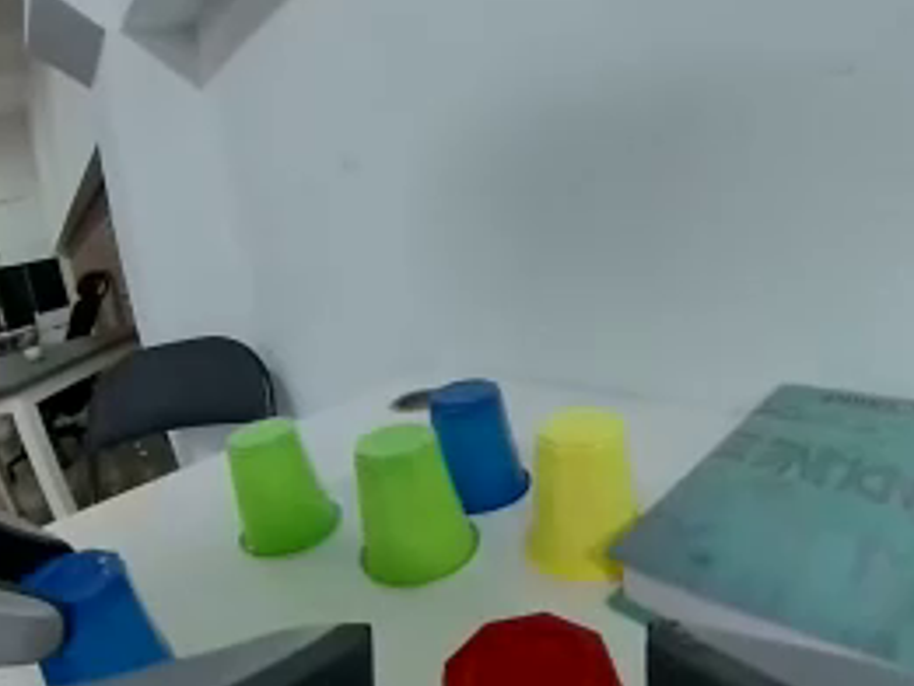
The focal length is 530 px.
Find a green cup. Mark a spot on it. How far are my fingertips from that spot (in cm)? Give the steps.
Where the fingertips would meet: at (466, 622), depth ≈ 10.7 cm
Green cup: at (418, 537), depth ≈ 28.2 cm
Forward = object depth − fingertip depth = 28.2 − 10.7 = 17.5 cm
Right of the fingertips ≈ -3.8 cm
Down from the fingertips ≈ 3.7 cm
Total distance = √(forward² + right² + down²) = √(17.5² + (-3.8)² + 3.7²) = 18.3 cm
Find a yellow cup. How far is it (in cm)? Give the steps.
Location: (590, 498)
Edges: (536, 489), (637, 499)
Apparent size = √((637 − 536)² + (499 − 489)²) = 101 px
Actual size ≈ 5.3 cm
Distance from the camera = focal length × actual size / apparent size = 530 × 5.3 / 101 = 27.8 cm
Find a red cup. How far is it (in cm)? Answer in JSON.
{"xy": [541, 680], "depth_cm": 9.8}
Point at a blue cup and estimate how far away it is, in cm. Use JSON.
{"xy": [464, 411], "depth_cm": 33.6}
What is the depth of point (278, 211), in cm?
89.5
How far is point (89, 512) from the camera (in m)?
0.41
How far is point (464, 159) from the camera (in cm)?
55.4
